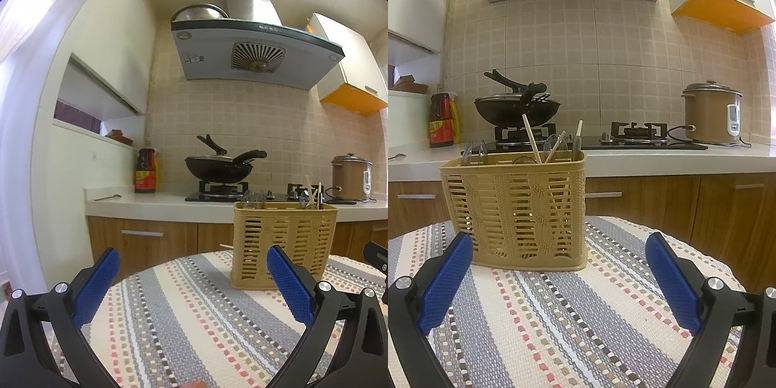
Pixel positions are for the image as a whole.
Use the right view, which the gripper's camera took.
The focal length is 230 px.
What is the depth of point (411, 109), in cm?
78.4
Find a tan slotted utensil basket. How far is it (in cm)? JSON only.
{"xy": [517, 209], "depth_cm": 26.1}
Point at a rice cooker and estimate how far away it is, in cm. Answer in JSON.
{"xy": [710, 116], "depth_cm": 72.5}
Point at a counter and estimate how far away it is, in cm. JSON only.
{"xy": [636, 160], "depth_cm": 49.8}
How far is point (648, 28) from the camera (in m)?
0.936
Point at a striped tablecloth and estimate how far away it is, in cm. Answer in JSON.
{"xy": [562, 324], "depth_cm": 19.4}
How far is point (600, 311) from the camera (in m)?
0.207
